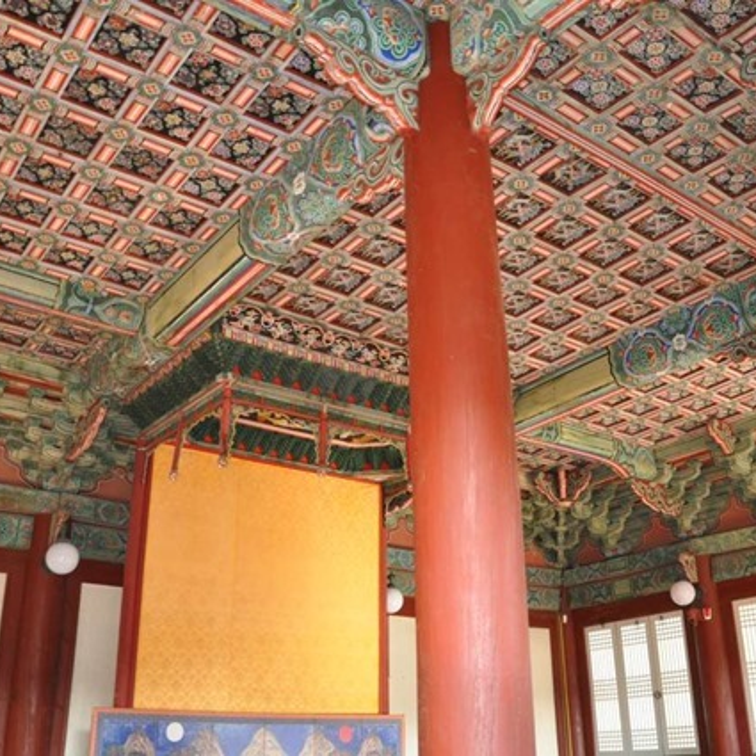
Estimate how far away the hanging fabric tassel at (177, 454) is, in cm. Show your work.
Edges: (183, 421), (172, 480)
Physical size: about 38.7 cm
Apparent size = sqrt((183 - 172)^2 + (480 - 421)^2) = 60 px
Focal length: about 920 px
Distance from the camera = focal length * physical size / apparent size = 920 * 38.7 / 60 = 593.4 cm
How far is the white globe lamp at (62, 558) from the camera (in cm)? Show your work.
Edges: (44, 558), (80, 558)
Physical size: about 25.4 cm
Apparent size = 80 - 44 = 36 px
Distance from the camera = focal length * physical size / apparent size = 920 * 25.4 / 36 = 649.1 cm
